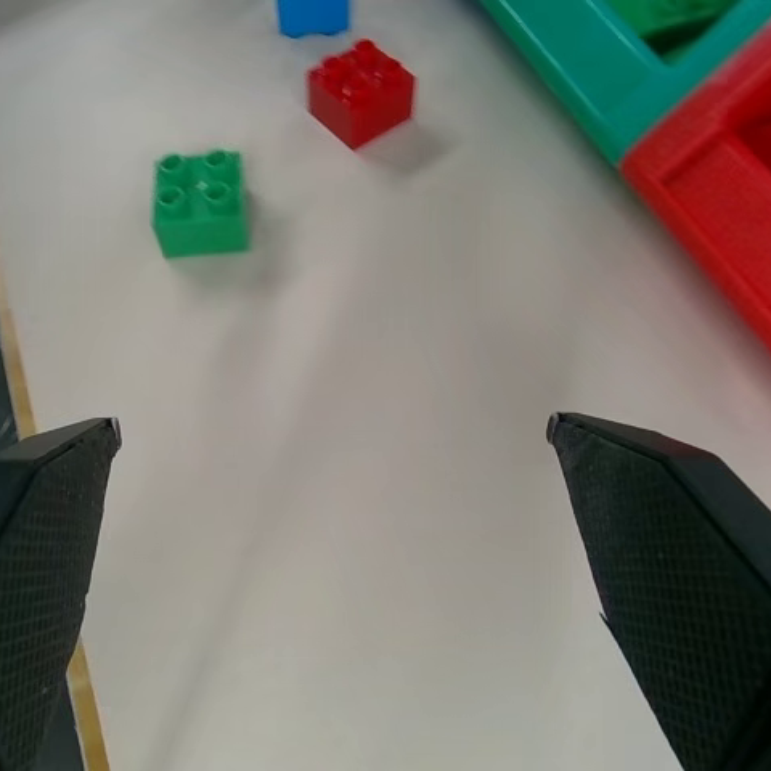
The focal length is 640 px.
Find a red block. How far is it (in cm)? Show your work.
Location: (360, 89)
Opposite edges: (318, 118), (404, 67)
Span in the image = sqrt((404 - 318)^2 + (118 - 67)^2) = 100 px
True span ≈ 4.1 cm
Depth = focal length * true span / span in the image = 640 * 4.1 / 100 = 26.2 cm
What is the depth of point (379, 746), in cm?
16.3
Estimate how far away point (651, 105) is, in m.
0.20
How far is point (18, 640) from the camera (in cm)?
6.7
